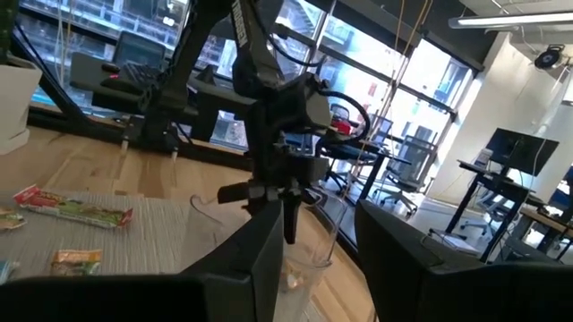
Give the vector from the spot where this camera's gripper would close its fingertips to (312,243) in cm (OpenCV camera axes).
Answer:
(2.4, 12.5, 39.7)

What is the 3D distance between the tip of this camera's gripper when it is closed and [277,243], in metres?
0.030

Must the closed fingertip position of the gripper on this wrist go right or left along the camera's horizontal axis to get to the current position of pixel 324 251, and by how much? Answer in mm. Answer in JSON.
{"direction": "right", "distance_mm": 45}

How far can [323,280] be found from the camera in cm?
42.9

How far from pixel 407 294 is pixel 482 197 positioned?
13.371 feet

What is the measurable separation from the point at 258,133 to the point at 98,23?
3303 millimetres

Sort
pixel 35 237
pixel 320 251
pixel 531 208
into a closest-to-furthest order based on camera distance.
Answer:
pixel 35 237 < pixel 320 251 < pixel 531 208

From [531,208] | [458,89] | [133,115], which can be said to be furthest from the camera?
[458,89]

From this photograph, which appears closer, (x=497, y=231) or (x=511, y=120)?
(x=497, y=231)

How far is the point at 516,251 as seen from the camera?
7.619ft

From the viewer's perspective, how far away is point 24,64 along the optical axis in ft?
1.529

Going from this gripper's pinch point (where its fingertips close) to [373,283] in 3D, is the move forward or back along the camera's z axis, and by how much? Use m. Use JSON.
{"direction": "back", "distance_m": 0.025}

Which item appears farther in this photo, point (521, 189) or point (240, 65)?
point (521, 189)

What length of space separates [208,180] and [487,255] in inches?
130.65

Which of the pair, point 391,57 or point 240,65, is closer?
point 240,65

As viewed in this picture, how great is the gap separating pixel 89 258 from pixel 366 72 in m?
4.004

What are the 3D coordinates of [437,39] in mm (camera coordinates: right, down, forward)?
(2010, -1682, 3991)

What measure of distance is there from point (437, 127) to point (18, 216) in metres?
4.941

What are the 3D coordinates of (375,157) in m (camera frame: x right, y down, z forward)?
(0.982, -0.040, 3.416)

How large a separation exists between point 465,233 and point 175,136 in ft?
12.827

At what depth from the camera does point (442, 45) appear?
4042mm

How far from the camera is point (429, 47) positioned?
4058mm

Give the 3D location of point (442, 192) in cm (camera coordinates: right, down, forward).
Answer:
(241.1, 50.4, 463.1)

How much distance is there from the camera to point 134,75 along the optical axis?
3.153 feet

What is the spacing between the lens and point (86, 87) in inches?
30.87

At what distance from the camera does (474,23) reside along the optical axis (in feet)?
12.186

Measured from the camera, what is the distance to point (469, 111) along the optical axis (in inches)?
170.19
